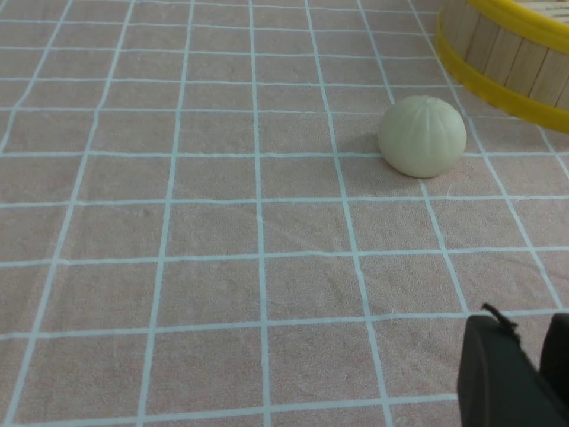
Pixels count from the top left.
> Which is closest to the camera between the point at (551,77) and the point at (154,392)?
the point at (154,392)
> At what distance from the camera does the point at (348,131) appear? Give it in mm.
341 mm
> How far away from the viewer does the point at (204,59) sit? Give it in mm.
392 mm
> The point at (328,260) and the point at (301,69): which is further from the camera?
the point at (301,69)
> In this picture, how far from the camera is the point at (478,33)? Give it in mm.
369 mm
> Any idea how far the point at (204,59) is from the point at (328,260)? Give it in mm.
201 mm
> Could you work out the distance between the point at (551,77) and the point at (348,131)? Give it in mm.
134 mm
